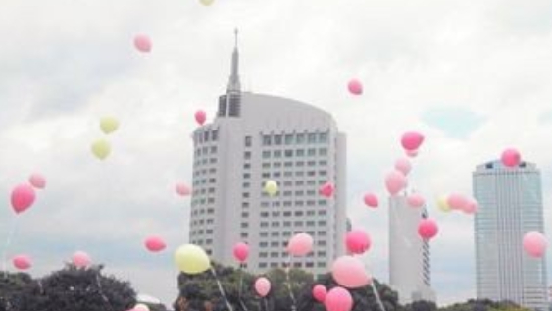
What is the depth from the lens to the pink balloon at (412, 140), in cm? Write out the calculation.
Edge pixels: (400, 141), (423, 141)
True size parallel to the image plane ≈ 35.2 cm
Size in pixels = 423 - 400 = 23 px
Focal length ≈ 740 px
Distance = focal length * true size / size in pixels = 740 * 35.2 / 23 = 1132.5 cm
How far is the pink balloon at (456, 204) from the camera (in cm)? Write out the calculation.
Edge pixels: (446, 203), (470, 203)
True size parallel to the image plane ≈ 34.5 cm
Size in pixels = 470 - 446 = 24 px
Distance = focal length * true size / size in pixels = 740 * 34.5 / 24 = 1063.8 cm
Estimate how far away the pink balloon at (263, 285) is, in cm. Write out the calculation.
Edge pixels: (262, 276), (262, 298)
True size parallel to the image plane ≈ 37.5 cm
Size in pixels = 298 - 276 = 22 px
Distance = focal length * true size / size in pixels = 740 * 37.5 / 22 = 1261.4 cm
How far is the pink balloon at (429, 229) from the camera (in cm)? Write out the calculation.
Edge pixels: (428, 217), (428, 241)
True size parallel to the image plane ≈ 33.8 cm
Size in pixels = 241 - 217 = 24 px
Distance = focal length * true size / size in pixels = 740 * 33.8 / 24 = 1042.2 cm
